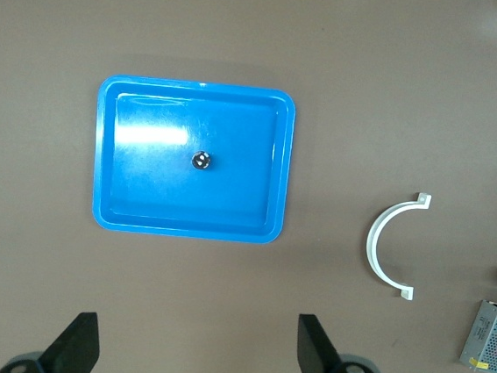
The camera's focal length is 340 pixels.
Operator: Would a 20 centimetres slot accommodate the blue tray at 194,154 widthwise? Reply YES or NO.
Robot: NO.
